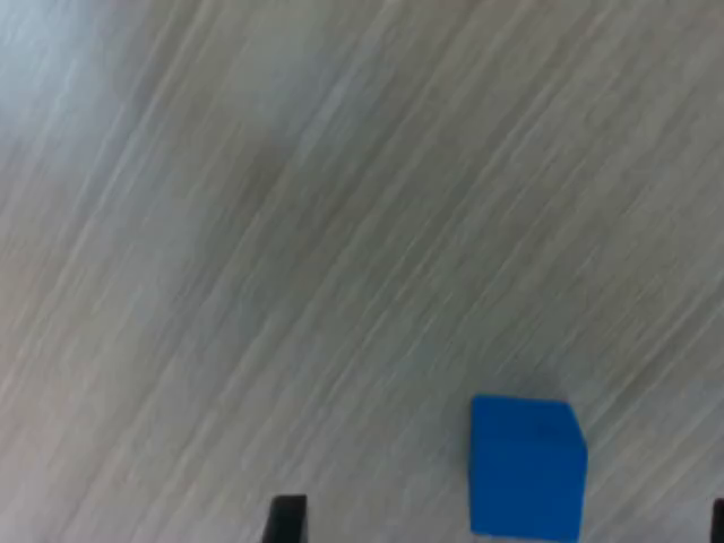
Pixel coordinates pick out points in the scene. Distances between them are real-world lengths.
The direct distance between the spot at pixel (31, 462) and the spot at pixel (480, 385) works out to 13.5 cm.
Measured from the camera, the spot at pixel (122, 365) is 19.6 cm away.
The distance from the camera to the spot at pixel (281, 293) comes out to 18.5 cm.
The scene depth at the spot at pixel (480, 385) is 18.6 cm.
